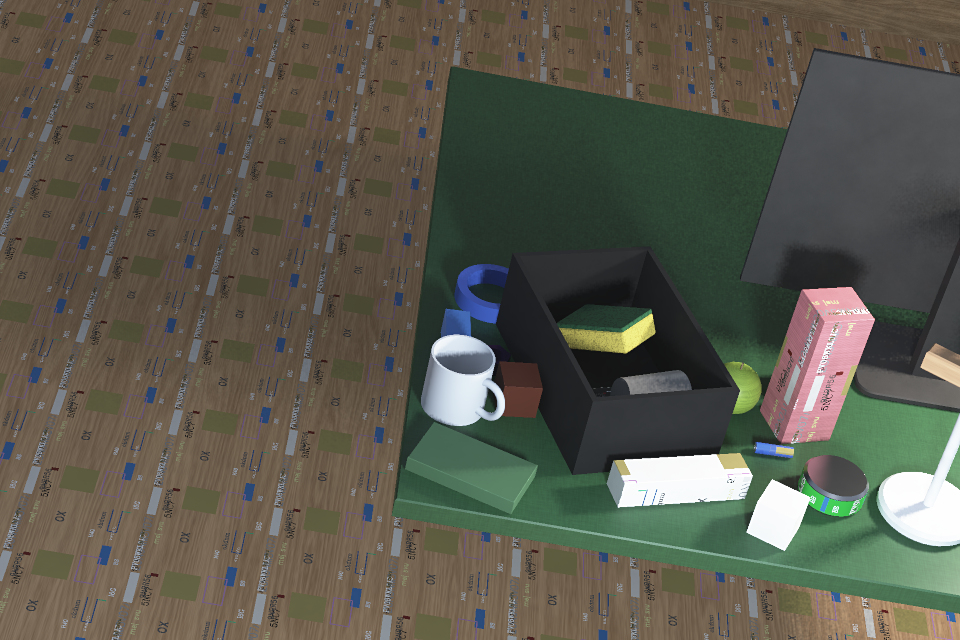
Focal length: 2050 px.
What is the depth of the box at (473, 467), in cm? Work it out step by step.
Actual size ≈ 14.4 cm
Edges: (417, 444), (525, 490)
Size in the image = √((525 − 417)² + (490 − 444)²) = 117 px
Distance = focal length × actual size / size in the image = 2050 × 14.4 / 117 = 252.3 cm
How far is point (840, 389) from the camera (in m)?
2.628
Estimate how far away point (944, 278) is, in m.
2.743
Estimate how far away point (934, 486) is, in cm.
256.6
